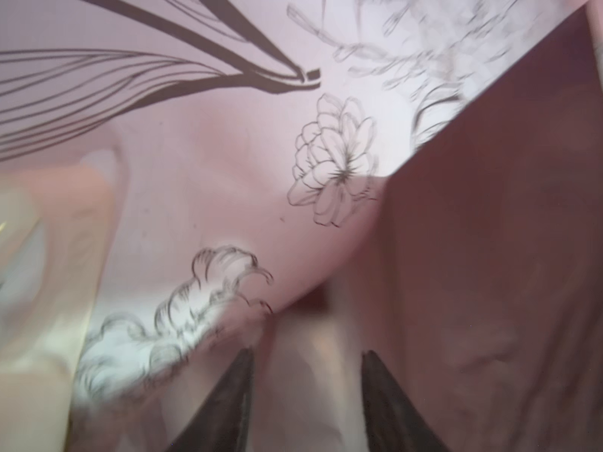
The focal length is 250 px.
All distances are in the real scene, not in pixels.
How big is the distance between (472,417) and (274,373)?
0.17 metres

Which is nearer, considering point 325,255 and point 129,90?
point 129,90

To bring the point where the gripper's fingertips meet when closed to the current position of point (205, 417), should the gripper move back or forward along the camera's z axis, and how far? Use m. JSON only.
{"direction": "back", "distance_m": 0.026}

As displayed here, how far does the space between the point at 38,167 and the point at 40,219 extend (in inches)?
0.71

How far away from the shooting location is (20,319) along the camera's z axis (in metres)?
0.10

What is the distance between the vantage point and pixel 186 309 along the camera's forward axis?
118 mm

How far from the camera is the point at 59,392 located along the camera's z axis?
0.10 metres

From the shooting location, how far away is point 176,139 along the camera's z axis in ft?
0.36

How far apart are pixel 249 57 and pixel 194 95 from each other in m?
0.03

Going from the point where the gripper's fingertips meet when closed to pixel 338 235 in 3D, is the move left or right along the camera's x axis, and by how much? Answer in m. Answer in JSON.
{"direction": "right", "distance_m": 0.019}

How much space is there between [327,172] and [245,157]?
0.143 feet

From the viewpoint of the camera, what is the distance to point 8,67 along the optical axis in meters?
0.09

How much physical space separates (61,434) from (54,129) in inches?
4.44

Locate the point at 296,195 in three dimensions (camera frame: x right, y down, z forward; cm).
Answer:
(-0.3, -1.5, 13.1)

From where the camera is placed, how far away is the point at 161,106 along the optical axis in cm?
10.7

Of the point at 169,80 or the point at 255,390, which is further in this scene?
the point at 255,390

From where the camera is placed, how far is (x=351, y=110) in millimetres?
138

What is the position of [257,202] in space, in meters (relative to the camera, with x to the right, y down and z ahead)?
(-0.021, -0.011, 0.125)

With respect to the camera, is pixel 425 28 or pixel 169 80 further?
pixel 425 28

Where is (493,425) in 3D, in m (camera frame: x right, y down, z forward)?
(0.155, 0.150, 0.204)

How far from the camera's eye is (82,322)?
105 millimetres

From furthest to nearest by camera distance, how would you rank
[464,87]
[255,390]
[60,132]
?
[464,87]
[255,390]
[60,132]

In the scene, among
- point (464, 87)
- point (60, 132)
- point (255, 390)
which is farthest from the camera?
point (464, 87)

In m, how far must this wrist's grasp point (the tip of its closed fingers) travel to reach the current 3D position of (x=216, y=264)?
0.06

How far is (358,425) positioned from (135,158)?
180 mm

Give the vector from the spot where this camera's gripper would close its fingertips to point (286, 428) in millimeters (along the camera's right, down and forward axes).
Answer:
(-9, 55, 46)

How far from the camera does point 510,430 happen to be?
215 millimetres
